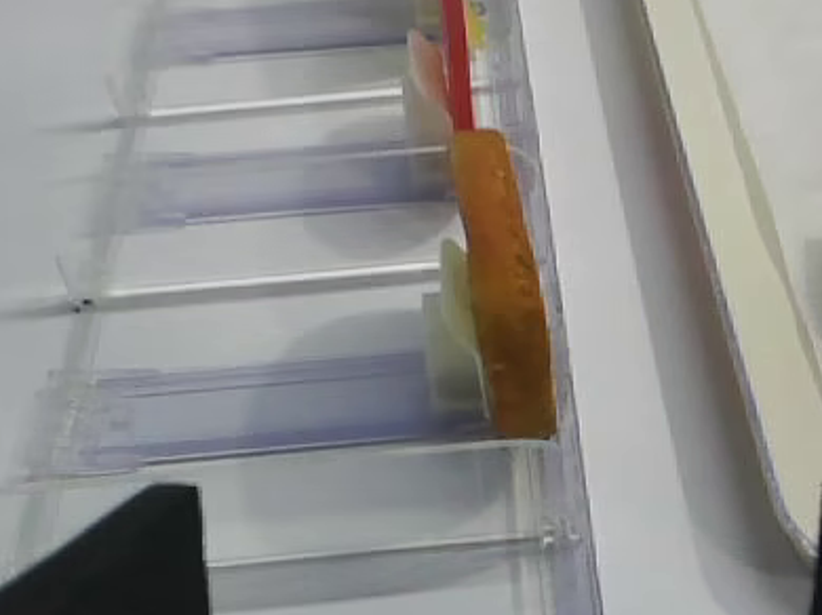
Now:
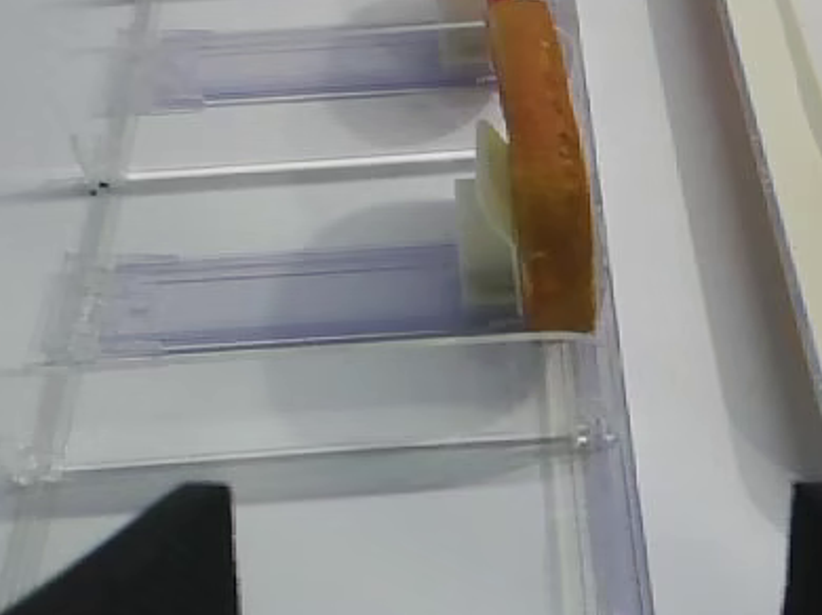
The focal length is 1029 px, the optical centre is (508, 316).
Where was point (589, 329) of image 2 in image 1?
[550, 435]
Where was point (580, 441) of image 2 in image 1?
[546, 541]
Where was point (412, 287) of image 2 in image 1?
[383, 394]
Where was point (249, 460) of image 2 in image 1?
[225, 569]
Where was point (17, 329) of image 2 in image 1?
[1, 445]
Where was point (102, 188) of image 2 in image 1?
[85, 305]
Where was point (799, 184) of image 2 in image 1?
[750, 288]
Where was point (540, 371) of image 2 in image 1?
[506, 475]
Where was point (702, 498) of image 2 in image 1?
[665, 595]
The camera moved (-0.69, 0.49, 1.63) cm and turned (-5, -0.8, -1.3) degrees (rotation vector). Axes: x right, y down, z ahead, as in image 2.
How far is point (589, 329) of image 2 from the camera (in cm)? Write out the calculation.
Match in image 1: (550, 435)
Lens distortion: small
Without the rotation = (550, 435) rotated by (5, 0.8, 1.3) degrees = (562, 346)
Parallax in x = 562 - 589 = -27 px
Pixels from centre = 562 - 508 = 54 px
Depth = (focal length · move right - pixels from centre · move ahead) / parallax = (1029 · (-0.69) - 54 · 1.63) / (-27) = (-710.01 - 88.02) / (-27) = -798.03 / (-27) = 29.6 cm
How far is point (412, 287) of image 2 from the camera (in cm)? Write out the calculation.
Match in image 1: (383, 394)
Lens distortion: small
Without the rotation = (383, 394) rotated by (5, 0.8, 1.3) degrees = (397, 301)
Parallax in x = 397 - 412 = -15 px
Pixels from centre = 397 - 508 = -111 px
Depth = (focal length · move right - pixels from centre · move ahead) / parallax = (1029 · (-0.69) - (-111) · 1.63) / (-15) = (-710.01 - (-180.93)) / (-15) = -529.08 / (-15) = 35.3 cm
